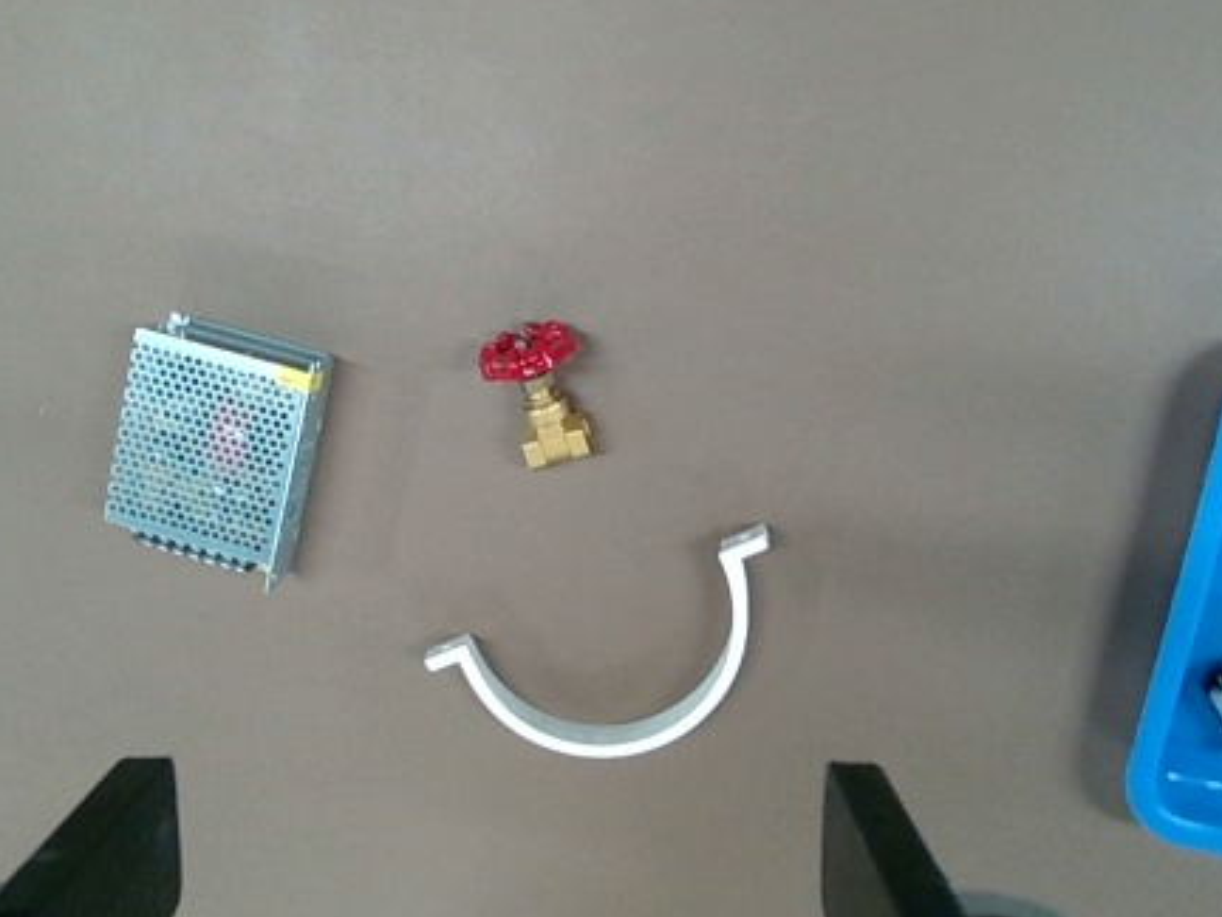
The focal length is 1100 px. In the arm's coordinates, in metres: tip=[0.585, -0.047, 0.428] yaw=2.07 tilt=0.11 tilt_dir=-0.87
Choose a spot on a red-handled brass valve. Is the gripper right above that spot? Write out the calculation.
Red-handled brass valve: at (555, 431)
Going straight down, the gripper lands at: (637, 434)
Error right in the picture: about -0.041 m
Error up in the picture: about 0.004 m
Picture right, in the arm's axes = (cos(yaw), sin(yaw)) = (cos(2.07), sin(2.07)) = (-0.479, 0.878)
Picture up, in the arm's axes = (-sin(yaw), cos(yaw)) = (-0.878, -0.479)
Move = error right * picture right + error up * picture up = -0.041 * (-0.479, 0.878) + 0.004 * (-0.878, -0.479) = (0.016, -0.038) m
Goal = tip + move = (0.585, -0.047) + (0.016, -0.038) = (0.601, -0.085) m
Distance to move = sqrt(0.016^2 + (-0.038)^2) = 0.041 m
Lined up (within 0.02 m)? 0.041 >= 0.02, so no
